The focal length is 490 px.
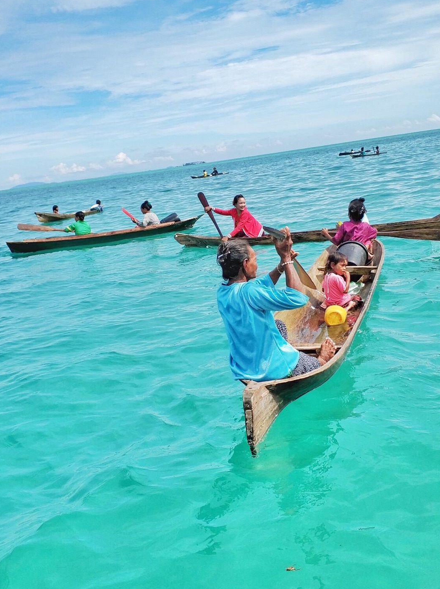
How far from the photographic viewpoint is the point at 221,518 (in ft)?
13.7

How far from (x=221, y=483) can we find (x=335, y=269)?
13.0 feet

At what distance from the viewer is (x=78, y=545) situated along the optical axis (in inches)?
161

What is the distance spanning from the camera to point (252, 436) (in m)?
4.30

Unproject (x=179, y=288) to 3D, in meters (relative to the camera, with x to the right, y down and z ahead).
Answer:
(-0.99, -0.15, 12.01)

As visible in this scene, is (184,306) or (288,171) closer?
(184,306)

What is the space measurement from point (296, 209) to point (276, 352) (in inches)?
709

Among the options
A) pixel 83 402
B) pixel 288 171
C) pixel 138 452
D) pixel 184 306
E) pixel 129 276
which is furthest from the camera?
pixel 288 171

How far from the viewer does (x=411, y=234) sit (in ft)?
41.2

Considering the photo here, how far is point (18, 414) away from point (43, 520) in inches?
94.0

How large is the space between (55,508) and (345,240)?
7037 mm

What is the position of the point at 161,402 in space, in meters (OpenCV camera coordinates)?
(-0.75, 1.39, 6.35)

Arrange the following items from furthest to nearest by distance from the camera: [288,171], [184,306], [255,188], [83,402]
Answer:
[288,171] → [255,188] → [184,306] → [83,402]

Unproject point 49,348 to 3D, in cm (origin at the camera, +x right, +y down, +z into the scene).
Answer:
(-308, 98, 889)

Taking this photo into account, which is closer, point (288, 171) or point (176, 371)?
point (176, 371)

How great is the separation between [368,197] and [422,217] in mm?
6869

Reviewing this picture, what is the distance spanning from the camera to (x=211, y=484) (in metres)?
4.62

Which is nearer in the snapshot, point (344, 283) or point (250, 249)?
point (250, 249)

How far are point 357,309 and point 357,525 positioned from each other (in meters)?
4.52

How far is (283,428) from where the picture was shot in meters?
5.30

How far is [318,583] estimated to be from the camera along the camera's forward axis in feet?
11.2

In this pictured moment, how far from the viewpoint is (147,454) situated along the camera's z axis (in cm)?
525

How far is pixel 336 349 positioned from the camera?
5976 millimetres
